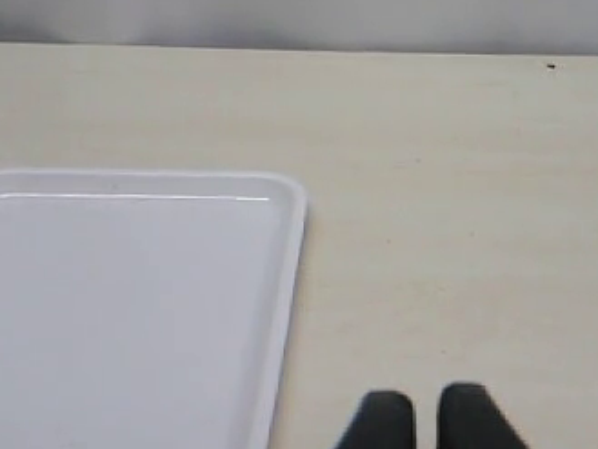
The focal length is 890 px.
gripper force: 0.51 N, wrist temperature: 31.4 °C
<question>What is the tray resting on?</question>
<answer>The tray is resting on a pale, wood-like surface.</answer>
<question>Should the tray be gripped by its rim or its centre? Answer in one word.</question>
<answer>Rim</answer>
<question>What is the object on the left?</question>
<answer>a white tray</answer>
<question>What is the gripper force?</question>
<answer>The gripper force is 0.51 N.</answer>
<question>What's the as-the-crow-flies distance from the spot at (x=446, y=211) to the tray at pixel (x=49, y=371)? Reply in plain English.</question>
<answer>Straight line: 23.3 cm.</answer>
